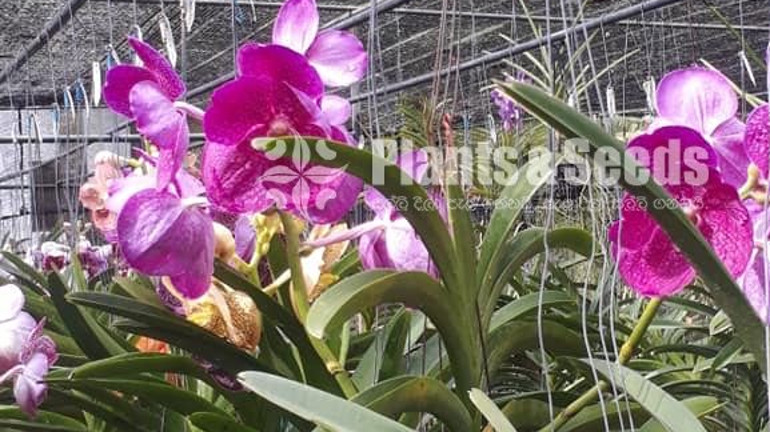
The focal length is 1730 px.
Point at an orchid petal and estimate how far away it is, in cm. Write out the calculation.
Position in the image: (279, 67)
Edge pixels: (238, 51), (322, 84)
Size in pixels = sqrt((322 - 238)^2 + (84 - 51)^2) = 90 px
Real size: about 4.8 cm
Distance from the camera = focal length * real size / size in pixels = 1730 * 4.8 / 90 = 92.3 cm
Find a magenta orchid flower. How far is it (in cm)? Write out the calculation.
Position in the image: (272, 115)
Edge pixels: (246, 44), (295, 212)
Size in pixels = sqrt((295 - 246)^2 + (212 - 44)^2) = 175 px
Real size: about 9.3 cm
Distance from the camera = focal length * real size / size in pixels = 1730 * 9.3 / 175 = 91.9 cm
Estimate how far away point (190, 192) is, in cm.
96.1
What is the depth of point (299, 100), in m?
0.916
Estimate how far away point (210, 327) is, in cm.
108.0
